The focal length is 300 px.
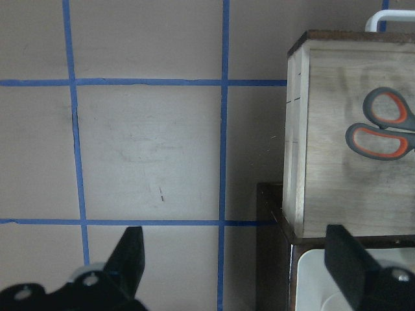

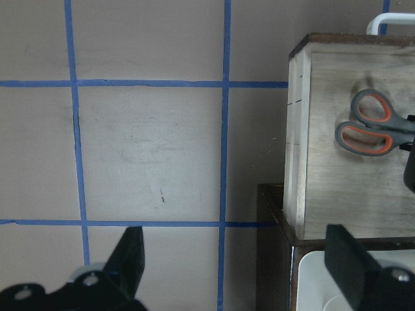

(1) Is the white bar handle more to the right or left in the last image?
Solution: right
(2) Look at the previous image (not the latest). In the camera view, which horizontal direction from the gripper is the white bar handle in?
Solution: right
